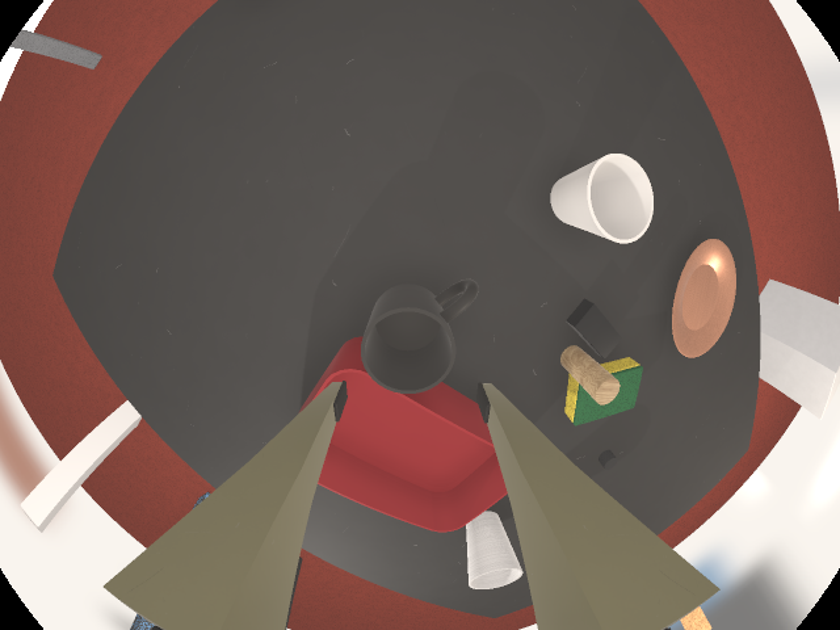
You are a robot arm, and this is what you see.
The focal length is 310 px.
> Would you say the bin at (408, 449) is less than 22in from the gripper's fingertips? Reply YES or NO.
YES.
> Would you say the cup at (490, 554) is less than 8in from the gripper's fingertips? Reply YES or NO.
NO.
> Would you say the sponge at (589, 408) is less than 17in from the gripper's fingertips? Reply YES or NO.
YES.
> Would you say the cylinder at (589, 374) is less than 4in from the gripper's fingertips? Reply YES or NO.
NO.
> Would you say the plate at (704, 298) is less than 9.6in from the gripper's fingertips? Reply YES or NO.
NO.
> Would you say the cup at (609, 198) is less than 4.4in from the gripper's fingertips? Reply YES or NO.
NO.
